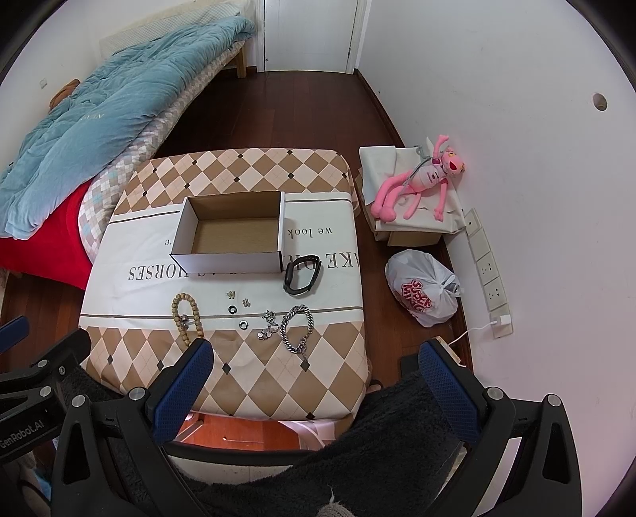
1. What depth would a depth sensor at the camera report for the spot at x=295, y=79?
170.2 cm
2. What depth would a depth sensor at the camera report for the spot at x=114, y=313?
34.9 cm
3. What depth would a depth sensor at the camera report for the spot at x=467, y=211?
75.5 cm
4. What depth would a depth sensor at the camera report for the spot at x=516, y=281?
53.5 cm
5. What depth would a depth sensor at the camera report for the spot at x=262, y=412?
31.7 cm
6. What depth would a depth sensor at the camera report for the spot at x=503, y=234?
58.5 cm
